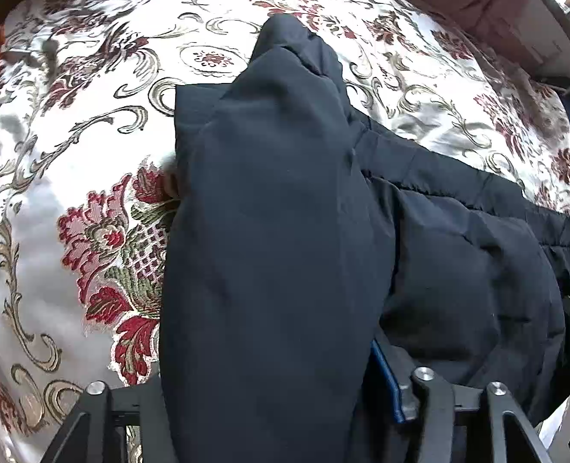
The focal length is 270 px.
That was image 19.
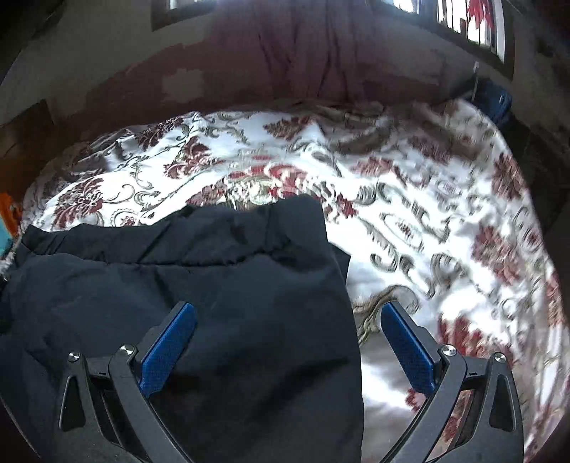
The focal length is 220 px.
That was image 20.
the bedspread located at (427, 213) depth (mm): 298
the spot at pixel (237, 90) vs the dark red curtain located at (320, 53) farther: spot at pixel (237, 90)
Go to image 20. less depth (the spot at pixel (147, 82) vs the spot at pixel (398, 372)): spot at pixel (398, 372)
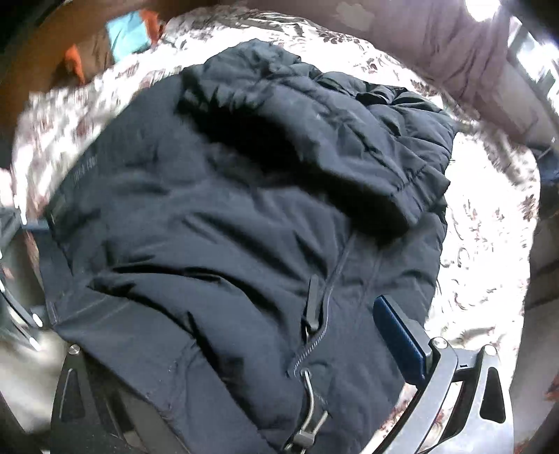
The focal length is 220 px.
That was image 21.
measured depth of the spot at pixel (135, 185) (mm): 197
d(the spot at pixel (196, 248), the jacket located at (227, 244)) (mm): 27
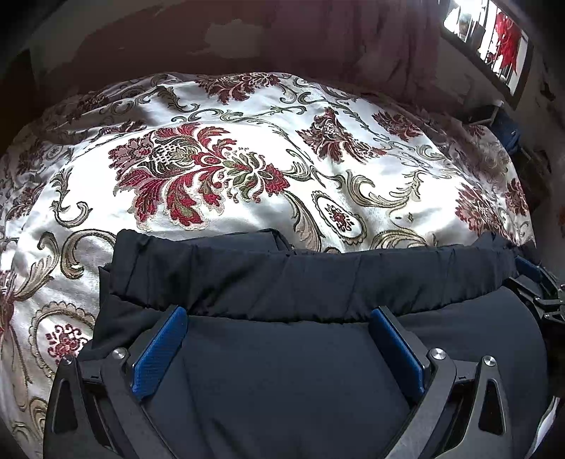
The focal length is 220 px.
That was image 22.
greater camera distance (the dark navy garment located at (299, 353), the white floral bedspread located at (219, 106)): white floral bedspread
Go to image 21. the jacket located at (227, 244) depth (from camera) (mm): 186
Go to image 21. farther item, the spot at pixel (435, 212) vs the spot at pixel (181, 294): spot at pixel (435, 212)
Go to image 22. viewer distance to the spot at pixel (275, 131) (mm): 282
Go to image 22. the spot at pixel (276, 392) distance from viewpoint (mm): 76
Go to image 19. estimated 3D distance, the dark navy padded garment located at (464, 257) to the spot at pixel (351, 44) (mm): 341
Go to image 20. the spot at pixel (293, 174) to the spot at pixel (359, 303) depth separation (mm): 89
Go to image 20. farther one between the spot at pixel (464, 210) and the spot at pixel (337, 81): spot at pixel (337, 81)
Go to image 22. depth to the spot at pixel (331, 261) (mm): 122
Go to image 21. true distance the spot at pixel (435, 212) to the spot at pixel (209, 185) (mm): 279
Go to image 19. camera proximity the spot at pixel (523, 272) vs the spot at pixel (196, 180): spot at pixel (196, 180)
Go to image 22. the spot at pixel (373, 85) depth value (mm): 590
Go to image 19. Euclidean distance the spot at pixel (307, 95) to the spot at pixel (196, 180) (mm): 62
